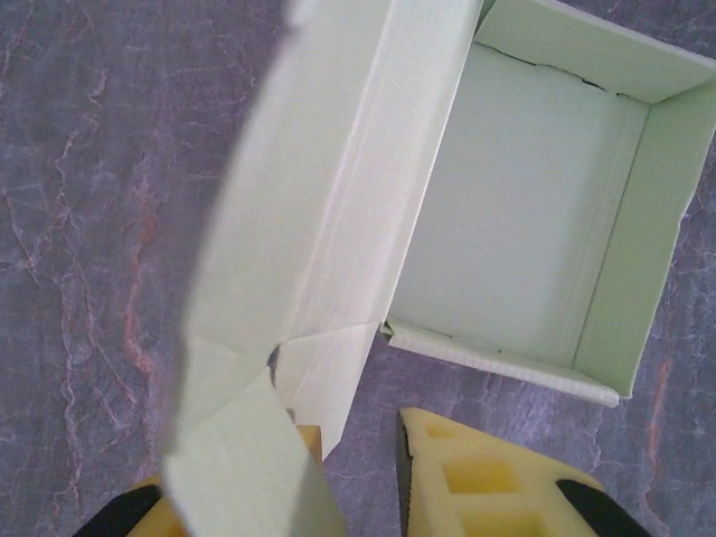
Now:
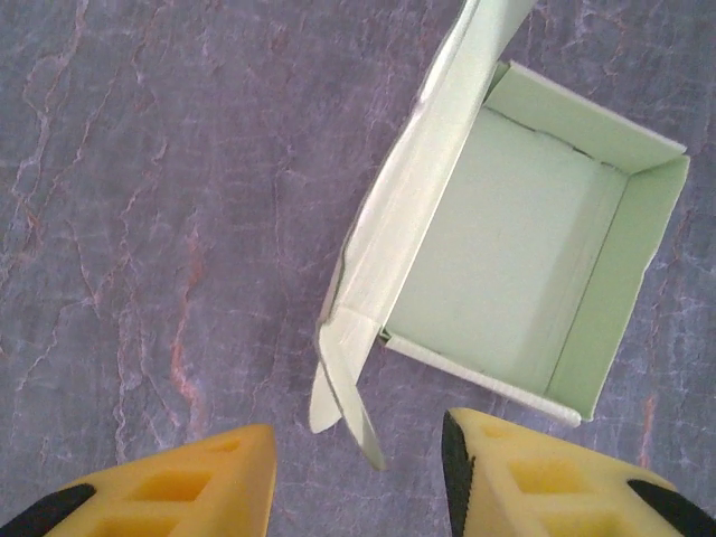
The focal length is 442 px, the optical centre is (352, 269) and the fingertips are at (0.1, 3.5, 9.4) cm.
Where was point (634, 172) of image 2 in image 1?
[657, 101]
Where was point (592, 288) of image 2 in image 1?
[616, 242]
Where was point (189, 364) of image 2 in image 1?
[145, 334]
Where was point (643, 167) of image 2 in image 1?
[668, 94]
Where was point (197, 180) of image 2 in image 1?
[144, 121]
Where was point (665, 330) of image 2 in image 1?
[684, 290]
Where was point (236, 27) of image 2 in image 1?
out of view
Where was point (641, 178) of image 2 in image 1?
[666, 107]
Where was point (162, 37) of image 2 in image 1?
out of view
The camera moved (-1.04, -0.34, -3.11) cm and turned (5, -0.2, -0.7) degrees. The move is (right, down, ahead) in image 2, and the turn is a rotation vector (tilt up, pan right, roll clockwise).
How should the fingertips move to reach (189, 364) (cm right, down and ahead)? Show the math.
Match in image 1: (145, 334)
Lens distortion: small
Without the rotation = (145, 334) rotated by (-5, 0.2, 0.7) degrees = (142, 371)
Disparity in x = 142 − 189 = -47 px
Pixels from centre = 142 − 352 = -210 px
Depth = (focal length × move right − pixels from centre × move ahead) / disparity = (442 × (-1.04) − (-210) × (-3.11)) / (-47) = (-459.68 − 653.1) / (-47) = -1112.78 / (-47) = 23.7 cm
Right of the camera = (x − centre x) × depth / focal length = (189 − 352) × 23.7 / 442 = -8.7 cm
Down from the camera = (y − centre y) × depth / focal length = (364 − 269) × 23.7 / 442 = 5.1 cm
Offset = (right, down, depth) − fingertips = (-8.7, 5.1, 23.7) − (0.1, 3.5, 9.4) = (-8.8, 1.6, 14.3) cm
Would closing now pinch that exact spot? no
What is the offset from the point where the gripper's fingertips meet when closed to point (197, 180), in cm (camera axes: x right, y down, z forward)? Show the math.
Match in image 1: (144, 121)
Lens distortion: small
Without the rotation = (144, 121) rotated by (-5, 0.2, 0.7) degrees = (153, 161)
Disparity in x = 153 − 197 = -44 px
Pixels from centre = 153 − 352 = -199 px
Depth = (focal length × move right − pixels from centre × move ahead) / disparity = (442 × (-1.04) − (-199) × (-3.11)) / (-44) = (-459.68 − 618.89) / (-44) = -1078.57 / (-44) = 24.5 cm
Right of the camera = (x − centre x) × depth / focal length = (197 − 352) × 24.5 / 442 = -8.6 cm
Down from the camera = (y − centre y) × depth / focal length = (180 − 269) × 24.5 / 442 = -4.9 cm
Offset = (right, down, depth) − fingertips = (-8.6, -4.9, 24.5) − (0.1, 3.5, 9.4) = (-8.7, -8.4, 15.1) cm
Would closing now pinch that exact spot? no
